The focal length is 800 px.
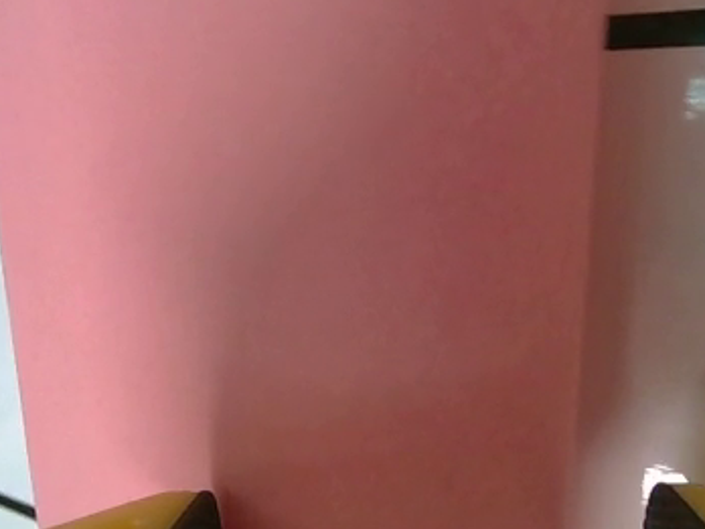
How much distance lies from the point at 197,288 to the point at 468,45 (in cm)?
4.7

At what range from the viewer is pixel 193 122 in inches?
3.88

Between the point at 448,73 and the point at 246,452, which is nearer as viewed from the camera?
the point at 448,73

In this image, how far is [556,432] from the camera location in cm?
10.0

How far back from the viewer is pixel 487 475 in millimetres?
99

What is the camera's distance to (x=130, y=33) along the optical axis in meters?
0.10

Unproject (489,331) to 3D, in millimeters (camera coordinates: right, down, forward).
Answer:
(16, 8, 93)

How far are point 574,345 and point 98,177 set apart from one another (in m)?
0.07

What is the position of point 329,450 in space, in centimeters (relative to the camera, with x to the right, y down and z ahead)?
(-0.3, 2.4, 10.3)

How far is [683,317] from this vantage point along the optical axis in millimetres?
94

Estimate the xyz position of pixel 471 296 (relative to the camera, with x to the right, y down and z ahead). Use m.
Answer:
(0.014, 0.004, 0.092)

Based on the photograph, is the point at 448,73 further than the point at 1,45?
No

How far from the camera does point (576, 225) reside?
3.72 inches

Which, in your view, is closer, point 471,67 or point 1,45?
point 471,67

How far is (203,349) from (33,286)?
0.115 ft

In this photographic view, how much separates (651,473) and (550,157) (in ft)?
0.15

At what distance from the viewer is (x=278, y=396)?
103 millimetres

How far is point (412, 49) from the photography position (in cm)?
8.5

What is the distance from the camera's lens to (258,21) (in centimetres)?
9.1

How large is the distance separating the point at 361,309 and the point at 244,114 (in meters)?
0.03

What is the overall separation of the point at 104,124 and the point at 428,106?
46 millimetres
